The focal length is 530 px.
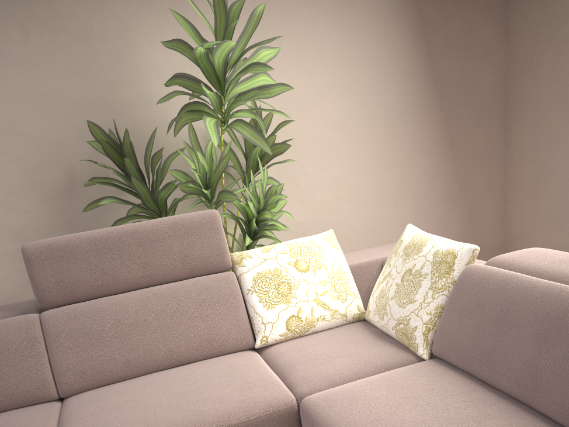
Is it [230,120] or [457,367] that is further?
[230,120]

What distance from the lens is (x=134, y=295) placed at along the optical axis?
216 cm

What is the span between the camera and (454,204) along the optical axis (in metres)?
3.73

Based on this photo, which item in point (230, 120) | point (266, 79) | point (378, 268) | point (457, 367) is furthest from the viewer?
point (230, 120)

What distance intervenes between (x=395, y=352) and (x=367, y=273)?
664 millimetres

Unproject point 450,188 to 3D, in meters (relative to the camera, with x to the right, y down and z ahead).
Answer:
(1.12, -0.17, 3.70)

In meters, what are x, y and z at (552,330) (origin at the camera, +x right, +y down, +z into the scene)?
(0.72, 0.30, 1.37)

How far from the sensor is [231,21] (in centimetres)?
244

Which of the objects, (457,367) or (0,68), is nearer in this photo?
(457,367)

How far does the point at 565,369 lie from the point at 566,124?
2390 millimetres

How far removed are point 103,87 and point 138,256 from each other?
1.19 metres

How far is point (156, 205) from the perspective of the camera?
2712 mm

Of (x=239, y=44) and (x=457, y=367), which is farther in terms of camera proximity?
(x=239, y=44)

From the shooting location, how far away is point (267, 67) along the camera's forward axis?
241 cm

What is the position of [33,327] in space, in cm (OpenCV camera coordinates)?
(-96, 43, 202)

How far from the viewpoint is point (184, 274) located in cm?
224

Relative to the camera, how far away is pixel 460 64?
144 inches

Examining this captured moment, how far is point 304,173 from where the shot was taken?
11.1 ft

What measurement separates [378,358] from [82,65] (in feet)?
7.02

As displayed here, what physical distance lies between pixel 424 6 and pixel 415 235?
191 cm

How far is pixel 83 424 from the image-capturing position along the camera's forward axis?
1.68 m

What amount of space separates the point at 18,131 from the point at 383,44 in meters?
2.08

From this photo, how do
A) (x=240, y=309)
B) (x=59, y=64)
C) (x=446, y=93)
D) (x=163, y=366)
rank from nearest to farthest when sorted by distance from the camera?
(x=163, y=366) → (x=240, y=309) → (x=59, y=64) → (x=446, y=93)
